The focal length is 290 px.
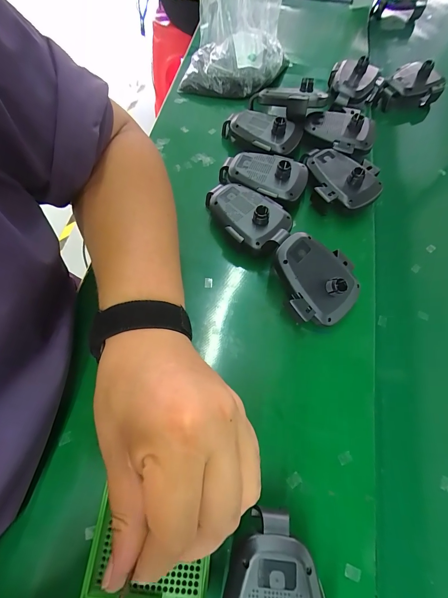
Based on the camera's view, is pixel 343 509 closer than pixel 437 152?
Yes

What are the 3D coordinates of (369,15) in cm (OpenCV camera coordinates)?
(31.7, -61.8, 62.4)

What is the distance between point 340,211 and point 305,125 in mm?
156

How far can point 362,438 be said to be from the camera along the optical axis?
27.6 centimetres

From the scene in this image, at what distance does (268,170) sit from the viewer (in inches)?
14.54

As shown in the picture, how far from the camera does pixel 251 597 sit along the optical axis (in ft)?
0.589

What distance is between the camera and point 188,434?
13.4cm

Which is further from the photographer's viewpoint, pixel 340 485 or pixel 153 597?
pixel 340 485

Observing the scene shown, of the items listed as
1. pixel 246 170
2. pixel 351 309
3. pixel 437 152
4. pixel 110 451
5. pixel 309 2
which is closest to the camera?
pixel 110 451

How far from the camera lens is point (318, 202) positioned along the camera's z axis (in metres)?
0.377

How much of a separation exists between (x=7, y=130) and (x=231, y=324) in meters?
0.241

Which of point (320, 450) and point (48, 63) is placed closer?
point (48, 63)

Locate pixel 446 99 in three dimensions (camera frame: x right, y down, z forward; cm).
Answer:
(51.8, -46.3, 66.5)

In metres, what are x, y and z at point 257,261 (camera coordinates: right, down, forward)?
(0.040, -0.045, 0.344)

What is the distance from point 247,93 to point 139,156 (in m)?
0.328

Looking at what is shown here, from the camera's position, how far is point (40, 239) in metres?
0.210

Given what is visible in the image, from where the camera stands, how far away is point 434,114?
0.699m

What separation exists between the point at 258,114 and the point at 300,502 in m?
0.476

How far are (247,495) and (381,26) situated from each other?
36.78 inches

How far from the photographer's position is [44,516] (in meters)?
0.238

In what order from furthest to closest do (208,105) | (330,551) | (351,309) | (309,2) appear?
(309,2) → (208,105) → (351,309) → (330,551)

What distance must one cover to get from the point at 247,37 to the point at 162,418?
0.607m

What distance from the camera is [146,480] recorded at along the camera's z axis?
5.19 inches
